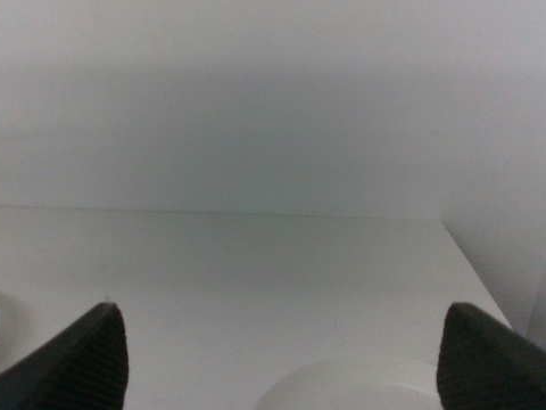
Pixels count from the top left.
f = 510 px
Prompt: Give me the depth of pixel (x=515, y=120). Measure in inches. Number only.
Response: 24.4

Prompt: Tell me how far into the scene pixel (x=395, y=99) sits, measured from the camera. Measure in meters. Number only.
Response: 0.614

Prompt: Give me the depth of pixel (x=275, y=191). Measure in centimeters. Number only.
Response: 66.0

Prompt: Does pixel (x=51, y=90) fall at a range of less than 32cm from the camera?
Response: no

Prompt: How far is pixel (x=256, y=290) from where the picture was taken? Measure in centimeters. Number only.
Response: 49.9

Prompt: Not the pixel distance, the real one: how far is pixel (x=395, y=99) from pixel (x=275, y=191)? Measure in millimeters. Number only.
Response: 183

